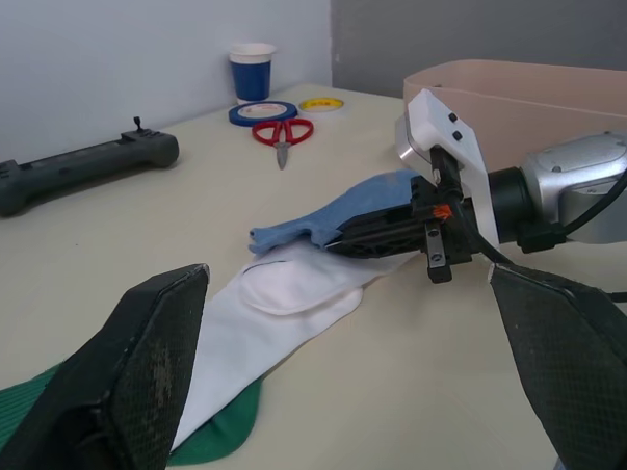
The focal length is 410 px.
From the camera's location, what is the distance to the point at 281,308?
278mm

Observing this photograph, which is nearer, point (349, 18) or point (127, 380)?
point (127, 380)

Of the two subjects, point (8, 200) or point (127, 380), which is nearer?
point (127, 380)

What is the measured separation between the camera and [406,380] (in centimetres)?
23.8

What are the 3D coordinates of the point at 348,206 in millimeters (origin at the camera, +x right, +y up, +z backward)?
(32, 27, -388)

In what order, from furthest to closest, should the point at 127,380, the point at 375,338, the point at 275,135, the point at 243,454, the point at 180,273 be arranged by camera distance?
the point at 275,135 → the point at 375,338 → the point at 243,454 → the point at 180,273 → the point at 127,380

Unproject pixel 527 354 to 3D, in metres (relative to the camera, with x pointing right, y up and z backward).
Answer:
(0.045, -0.025, -0.086)

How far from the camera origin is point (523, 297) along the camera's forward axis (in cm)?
8.7

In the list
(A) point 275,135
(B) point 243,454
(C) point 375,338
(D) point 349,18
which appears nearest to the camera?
(B) point 243,454

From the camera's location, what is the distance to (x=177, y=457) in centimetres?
20.4

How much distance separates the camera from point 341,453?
0.203 meters

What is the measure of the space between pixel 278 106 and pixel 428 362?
54.5 centimetres

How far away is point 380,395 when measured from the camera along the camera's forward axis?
23.1cm

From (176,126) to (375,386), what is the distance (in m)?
0.565

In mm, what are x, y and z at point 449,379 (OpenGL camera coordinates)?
(78, -83, -236)

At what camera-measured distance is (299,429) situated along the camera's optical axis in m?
0.216

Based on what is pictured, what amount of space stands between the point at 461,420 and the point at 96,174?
1.507 ft

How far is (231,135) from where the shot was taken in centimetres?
60.9

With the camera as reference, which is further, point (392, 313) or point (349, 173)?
point (349, 173)

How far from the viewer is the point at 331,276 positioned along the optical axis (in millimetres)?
294

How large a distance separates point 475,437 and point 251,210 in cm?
28.4

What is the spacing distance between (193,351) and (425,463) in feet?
0.517

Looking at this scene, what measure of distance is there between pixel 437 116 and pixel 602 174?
9.5 centimetres
